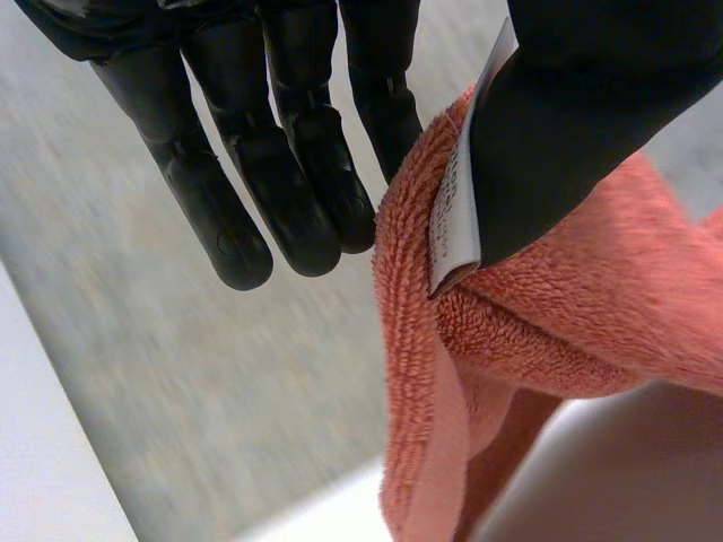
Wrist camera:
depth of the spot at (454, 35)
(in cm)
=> Its depth is about 65.5 centimeters.
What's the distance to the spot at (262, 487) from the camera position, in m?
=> 0.566 meters.
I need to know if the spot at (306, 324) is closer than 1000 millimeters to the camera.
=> yes
